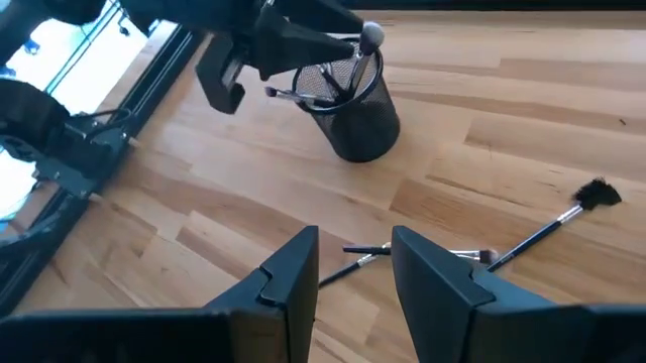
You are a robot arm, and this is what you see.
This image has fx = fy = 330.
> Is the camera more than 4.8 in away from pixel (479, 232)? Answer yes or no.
Yes.
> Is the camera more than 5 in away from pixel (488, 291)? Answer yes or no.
No.
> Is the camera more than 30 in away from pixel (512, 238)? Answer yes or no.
No.
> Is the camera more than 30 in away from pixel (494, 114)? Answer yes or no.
No.
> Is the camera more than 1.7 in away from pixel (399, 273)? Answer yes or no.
Yes.
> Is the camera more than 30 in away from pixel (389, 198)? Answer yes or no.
No.
